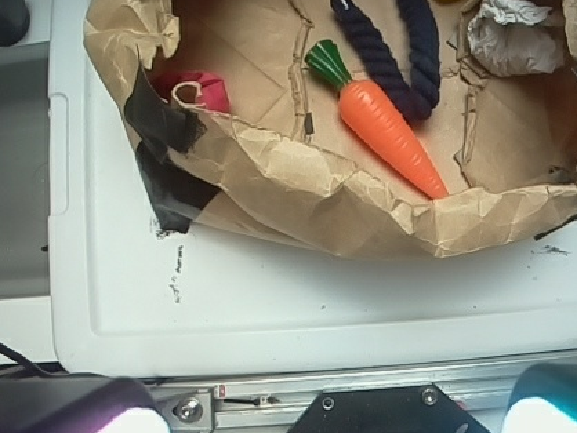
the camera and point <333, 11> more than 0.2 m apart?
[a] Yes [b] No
a
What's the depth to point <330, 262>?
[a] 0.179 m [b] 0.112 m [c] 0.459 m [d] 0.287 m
d
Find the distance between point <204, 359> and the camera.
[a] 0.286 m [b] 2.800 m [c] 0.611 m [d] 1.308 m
a
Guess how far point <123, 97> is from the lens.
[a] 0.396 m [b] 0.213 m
b
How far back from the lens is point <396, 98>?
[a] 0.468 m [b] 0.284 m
b
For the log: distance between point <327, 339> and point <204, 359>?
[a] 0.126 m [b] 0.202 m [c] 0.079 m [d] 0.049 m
c
